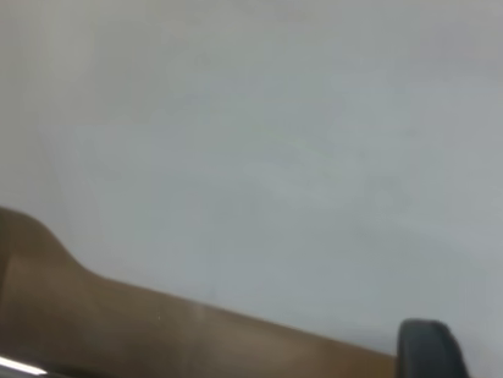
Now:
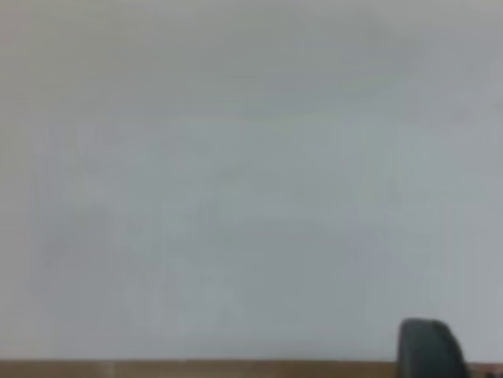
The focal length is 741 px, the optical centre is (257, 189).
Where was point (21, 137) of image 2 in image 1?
[209, 117]
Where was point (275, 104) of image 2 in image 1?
[437, 135]
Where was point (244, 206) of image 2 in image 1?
[389, 221]
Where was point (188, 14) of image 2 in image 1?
[377, 37]
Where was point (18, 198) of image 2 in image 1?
[197, 170]
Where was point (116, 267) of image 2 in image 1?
[266, 248]
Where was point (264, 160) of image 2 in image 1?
[416, 184]
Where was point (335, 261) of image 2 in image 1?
[461, 289]
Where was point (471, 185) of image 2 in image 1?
out of view
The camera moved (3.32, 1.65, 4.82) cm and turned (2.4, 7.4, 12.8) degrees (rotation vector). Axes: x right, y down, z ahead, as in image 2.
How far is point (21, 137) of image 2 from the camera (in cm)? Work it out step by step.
Same point in image 1: (209, 117)
Lens distortion: small
With the camera's turn undone = (209, 117) rotated by (-2.4, -7.4, -12.8) degrees = (101, 170)
Disparity in x = 101 - 21 = 80 px
Pixels from centre = 101 - 257 = -156 px
Depth = (focal length * move right - pixels from centre * move ahead) / disparity = (741 * 3.32 - (-156) * 4.82) / 80 = (2460.12 - (-751.92)) / 80 = 3212.04 / 80 = 40.2 cm
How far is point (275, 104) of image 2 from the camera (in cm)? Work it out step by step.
Same point in image 1: (437, 135)
Lens distortion: small
With the camera's turn undone = (437, 135) rotated by (-2.4, -7.4, -12.8) degrees = (326, 140)
Disparity in x = 326 - 275 = 51 px
Pixels from centre = 326 - 257 = 69 px
Depth = (focal length * move right - pixels from centre * move ahead) / disparity = (741 * 3.32 - 69 * 4.82) / 51 = (2460.12 - 332.58) / 51 = 2127.54 / 51 = 41.7 cm
